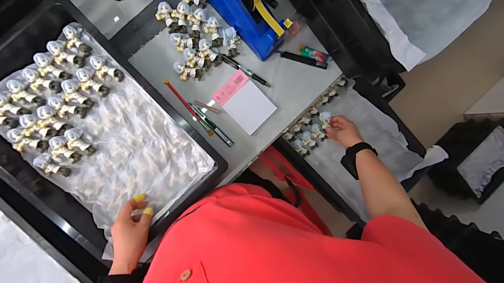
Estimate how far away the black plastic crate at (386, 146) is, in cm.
64.2
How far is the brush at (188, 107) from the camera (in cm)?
50.7
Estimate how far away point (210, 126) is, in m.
0.511
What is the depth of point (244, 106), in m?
0.521
